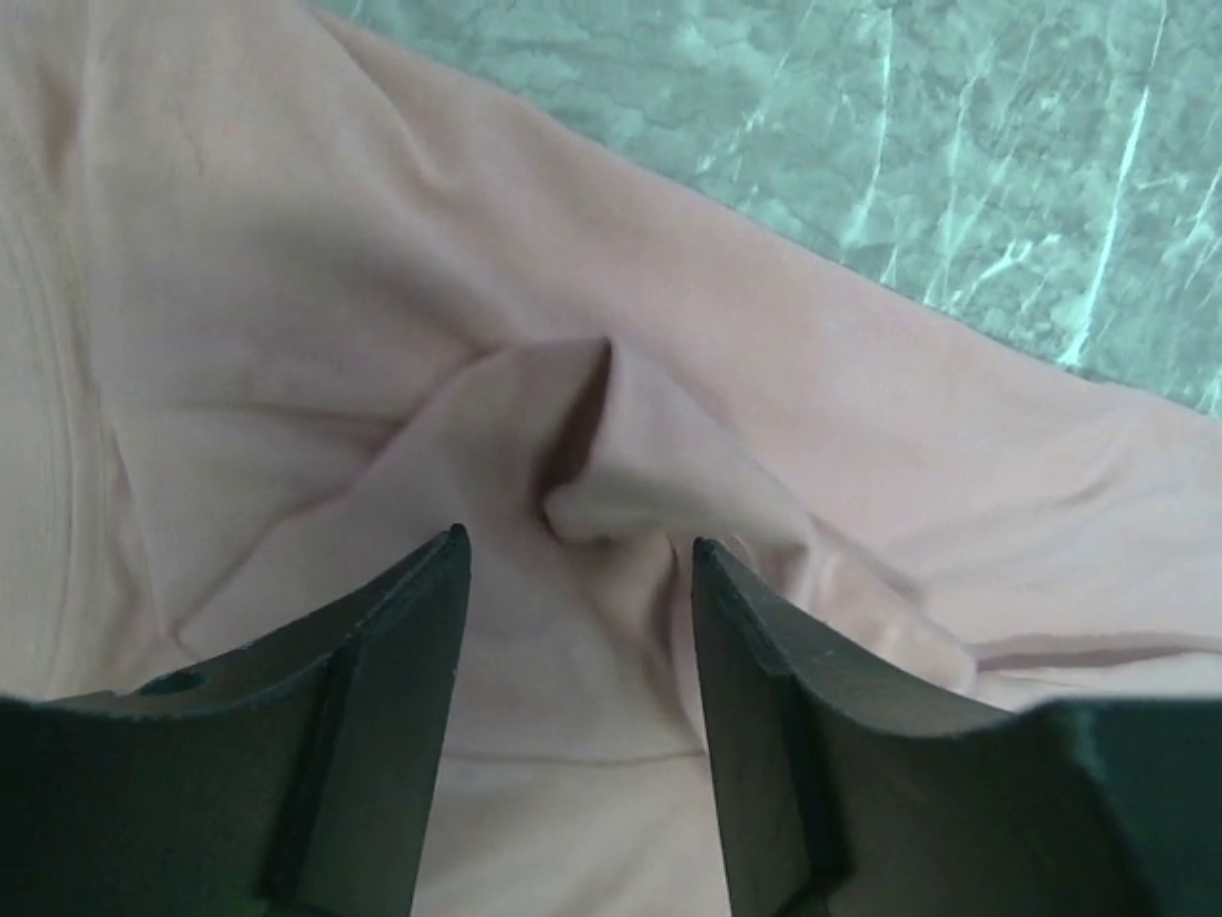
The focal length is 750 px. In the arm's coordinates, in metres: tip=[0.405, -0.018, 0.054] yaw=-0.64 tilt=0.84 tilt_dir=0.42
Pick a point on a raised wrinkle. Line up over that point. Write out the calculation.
Raised wrinkle: pixel (602, 449)
Where the gripper would land: (517, 515)
Error right in the image: about 0.009 m
Error up in the image: about 0.020 m
Image right, in the arm's axes = (cos(yaw), sin(yaw)) = (cos(-0.64), sin(-0.64)) = (0.802, -0.597)
Image up, in the arm's axes = (-sin(yaw), cos(yaw)) = (0.597, 0.802)
Move = error right * image right + error up * image up = 0.009 * (0.802, -0.597) + 0.020 * (0.597, 0.802) = (0.019, 0.011) m
New position = tip + move = (0.405, -0.018) + (0.019, 0.011) = (0.424, -0.007) m
Length of the move = sqrt(0.019^2 + 0.011^2) = 0.022 m
Lined up before moving (within 0.02 m)? 0.022 >= 0.02, so no
